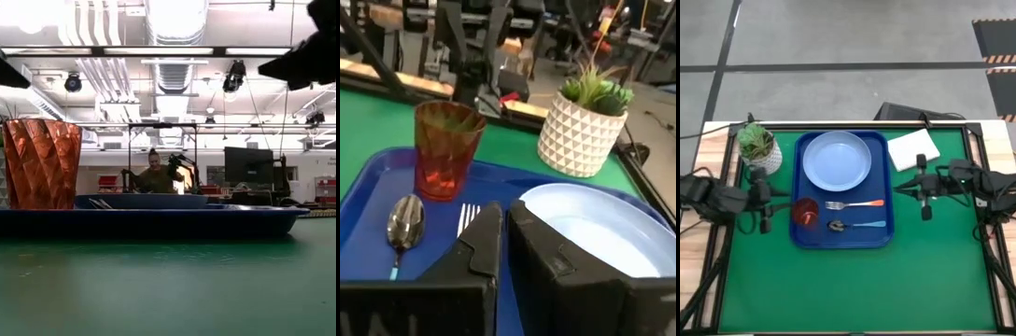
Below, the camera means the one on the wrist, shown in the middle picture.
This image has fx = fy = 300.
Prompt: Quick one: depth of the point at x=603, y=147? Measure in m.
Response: 0.536 meters

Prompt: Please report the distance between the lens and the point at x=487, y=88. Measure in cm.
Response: 68.1 centimeters

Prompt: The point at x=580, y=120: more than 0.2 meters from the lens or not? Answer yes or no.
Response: Yes

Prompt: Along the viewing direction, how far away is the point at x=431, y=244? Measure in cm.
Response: 33.7 centimeters

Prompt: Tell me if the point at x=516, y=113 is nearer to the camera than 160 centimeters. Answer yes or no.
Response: Yes

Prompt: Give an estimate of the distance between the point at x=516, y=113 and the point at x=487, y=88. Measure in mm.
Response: 91 millimeters

